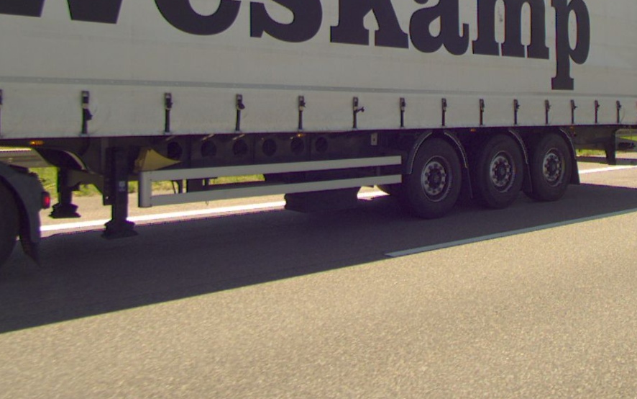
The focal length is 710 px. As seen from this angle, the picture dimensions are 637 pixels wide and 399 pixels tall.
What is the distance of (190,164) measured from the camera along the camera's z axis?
7.55 m

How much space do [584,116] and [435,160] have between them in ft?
11.5

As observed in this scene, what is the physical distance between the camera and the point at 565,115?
11049 mm

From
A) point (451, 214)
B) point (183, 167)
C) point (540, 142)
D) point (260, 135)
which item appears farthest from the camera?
point (540, 142)

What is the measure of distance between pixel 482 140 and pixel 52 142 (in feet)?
20.7

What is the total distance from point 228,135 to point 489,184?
424 centimetres

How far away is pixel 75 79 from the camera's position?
6359 mm

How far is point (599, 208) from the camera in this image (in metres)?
10.1

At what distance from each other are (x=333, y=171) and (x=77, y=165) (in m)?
3.00

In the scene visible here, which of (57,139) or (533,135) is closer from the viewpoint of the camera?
(57,139)

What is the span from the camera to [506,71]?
1015 centimetres

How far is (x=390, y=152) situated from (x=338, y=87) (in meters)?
1.74

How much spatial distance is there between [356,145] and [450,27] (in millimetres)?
2003

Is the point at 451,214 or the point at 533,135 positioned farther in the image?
the point at 533,135

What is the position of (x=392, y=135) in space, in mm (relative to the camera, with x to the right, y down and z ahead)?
(990, -826, 9505)

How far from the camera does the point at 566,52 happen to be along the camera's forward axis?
11.0 meters

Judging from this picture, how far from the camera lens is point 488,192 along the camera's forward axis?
10.5 m

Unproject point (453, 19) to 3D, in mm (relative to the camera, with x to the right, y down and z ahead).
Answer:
(1836, -2334, 9395)

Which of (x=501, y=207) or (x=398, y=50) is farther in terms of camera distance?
(x=501, y=207)

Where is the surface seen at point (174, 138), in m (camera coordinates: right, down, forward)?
(-1.48, -0.61, 7.44)

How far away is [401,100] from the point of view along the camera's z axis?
350 inches

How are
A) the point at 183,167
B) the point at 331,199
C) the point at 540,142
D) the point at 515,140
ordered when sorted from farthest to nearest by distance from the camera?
the point at 540,142
the point at 515,140
the point at 331,199
the point at 183,167

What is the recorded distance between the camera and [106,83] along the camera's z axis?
21.4ft
